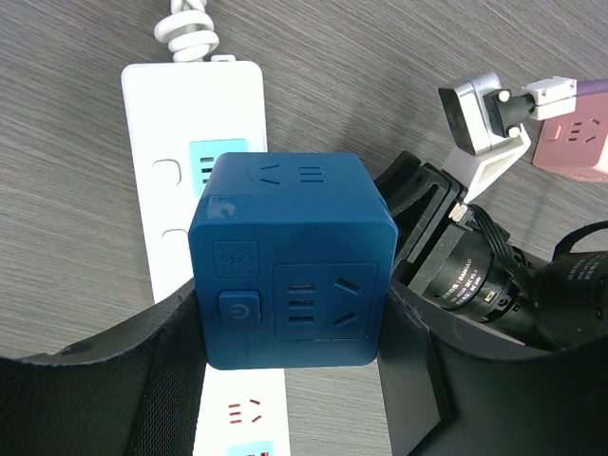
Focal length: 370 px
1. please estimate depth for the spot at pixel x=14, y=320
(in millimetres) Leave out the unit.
235
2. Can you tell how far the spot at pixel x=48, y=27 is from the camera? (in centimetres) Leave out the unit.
21.3
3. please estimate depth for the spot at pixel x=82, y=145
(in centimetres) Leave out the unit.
22.8
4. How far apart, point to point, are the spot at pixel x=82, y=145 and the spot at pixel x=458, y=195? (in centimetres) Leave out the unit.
22.5
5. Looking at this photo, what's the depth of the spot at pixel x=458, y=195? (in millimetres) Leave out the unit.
201
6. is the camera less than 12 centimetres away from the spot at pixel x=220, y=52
No.
